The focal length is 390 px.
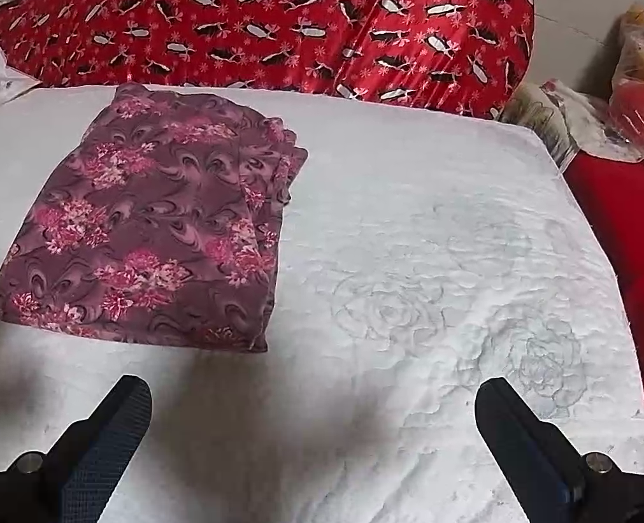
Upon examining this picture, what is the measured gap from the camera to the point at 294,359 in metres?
0.25

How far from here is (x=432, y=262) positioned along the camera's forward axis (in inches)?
12.33

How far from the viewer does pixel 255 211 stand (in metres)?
0.30

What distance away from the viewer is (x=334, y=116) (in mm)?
479

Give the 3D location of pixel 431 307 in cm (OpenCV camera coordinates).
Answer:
(8.2, 3.4, 28.4)

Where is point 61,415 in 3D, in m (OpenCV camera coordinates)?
(-0.165, 0.098, 0.195)

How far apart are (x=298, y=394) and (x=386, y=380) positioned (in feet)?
0.19

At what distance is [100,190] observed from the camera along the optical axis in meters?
0.28

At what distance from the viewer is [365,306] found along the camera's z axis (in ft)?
0.92

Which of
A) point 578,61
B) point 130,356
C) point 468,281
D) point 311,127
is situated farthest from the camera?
point 578,61

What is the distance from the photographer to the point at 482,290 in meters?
0.30

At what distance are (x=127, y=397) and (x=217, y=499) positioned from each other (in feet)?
0.44

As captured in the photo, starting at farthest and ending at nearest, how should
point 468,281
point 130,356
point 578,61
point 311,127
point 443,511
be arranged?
point 578,61 → point 311,127 → point 468,281 → point 130,356 → point 443,511

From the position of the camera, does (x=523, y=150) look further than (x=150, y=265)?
Yes

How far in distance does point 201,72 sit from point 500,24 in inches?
19.90

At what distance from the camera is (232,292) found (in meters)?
0.25

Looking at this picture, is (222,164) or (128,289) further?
(222,164)

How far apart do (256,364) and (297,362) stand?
0.03m

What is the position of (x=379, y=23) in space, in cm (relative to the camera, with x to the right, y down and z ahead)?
(9.1, -36.6, 52.1)

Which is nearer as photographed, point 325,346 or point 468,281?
point 325,346

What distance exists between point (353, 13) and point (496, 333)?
50.2 centimetres

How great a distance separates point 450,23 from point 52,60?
73.6cm

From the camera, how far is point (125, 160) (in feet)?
1.01
